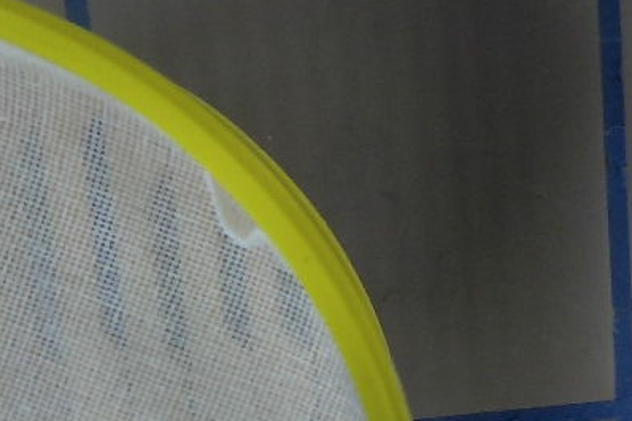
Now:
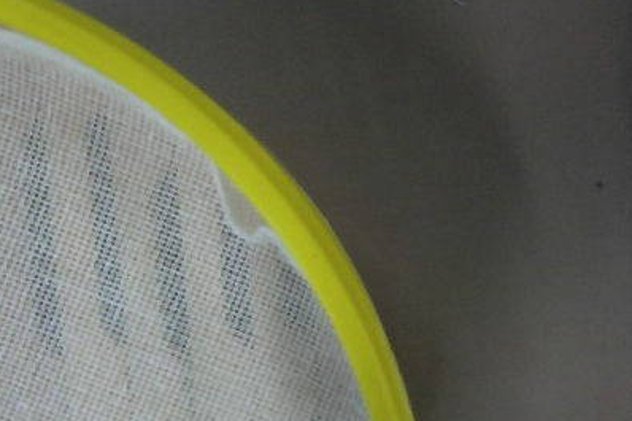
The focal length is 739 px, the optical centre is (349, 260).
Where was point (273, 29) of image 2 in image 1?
out of view
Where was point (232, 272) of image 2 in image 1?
moved
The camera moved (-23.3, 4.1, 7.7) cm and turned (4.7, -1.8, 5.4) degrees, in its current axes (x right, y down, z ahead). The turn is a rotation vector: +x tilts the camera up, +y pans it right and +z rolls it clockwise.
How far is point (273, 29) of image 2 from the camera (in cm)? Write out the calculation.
Match in image 1: out of view, so can't triangulate
Depth by eye ≈ 25.2 cm
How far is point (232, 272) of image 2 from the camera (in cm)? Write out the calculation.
Match in image 1: it moved, so can't triangulate
Depth by eye ≈ 16.1 cm
